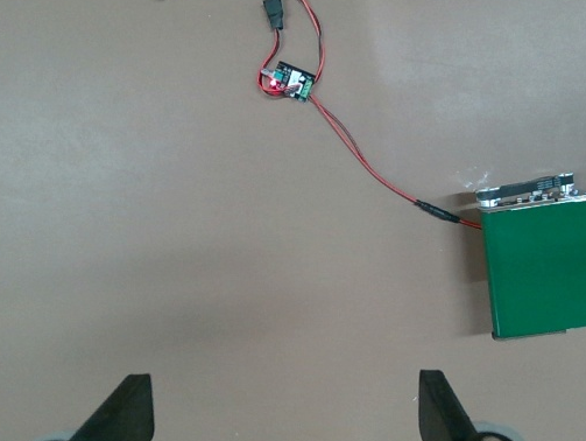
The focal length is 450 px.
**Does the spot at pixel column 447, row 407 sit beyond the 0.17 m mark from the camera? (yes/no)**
no

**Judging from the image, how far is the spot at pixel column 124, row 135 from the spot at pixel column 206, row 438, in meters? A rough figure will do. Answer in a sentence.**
The Euclidean distance from the spot at pixel column 124, row 135 to the spot at pixel column 206, row 438 measures 0.43 m.

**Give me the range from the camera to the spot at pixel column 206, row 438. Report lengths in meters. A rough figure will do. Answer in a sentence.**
Measured from the camera, the spot at pixel column 206, row 438 is 0.64 m away.

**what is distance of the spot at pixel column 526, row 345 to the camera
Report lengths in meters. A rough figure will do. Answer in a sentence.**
The range from the camera to the spot at pixel column 526, row 345 is 0.58 m.

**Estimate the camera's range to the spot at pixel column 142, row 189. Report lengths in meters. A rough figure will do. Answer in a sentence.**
The depth of the spot at pixel column 142, row 189 is 0.60 m.

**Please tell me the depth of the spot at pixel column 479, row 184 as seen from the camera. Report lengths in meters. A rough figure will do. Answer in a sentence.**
From the lens, the spot at pixel column 479, row 184 is about 0.56 m away.

